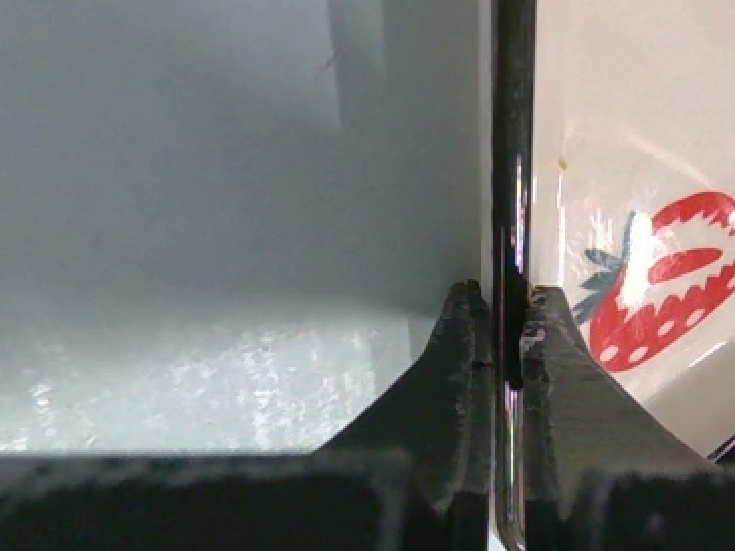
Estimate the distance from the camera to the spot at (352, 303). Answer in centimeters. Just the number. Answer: 13.7
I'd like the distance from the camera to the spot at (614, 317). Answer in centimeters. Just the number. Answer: 17.8
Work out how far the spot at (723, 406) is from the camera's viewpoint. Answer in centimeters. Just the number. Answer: 24.3
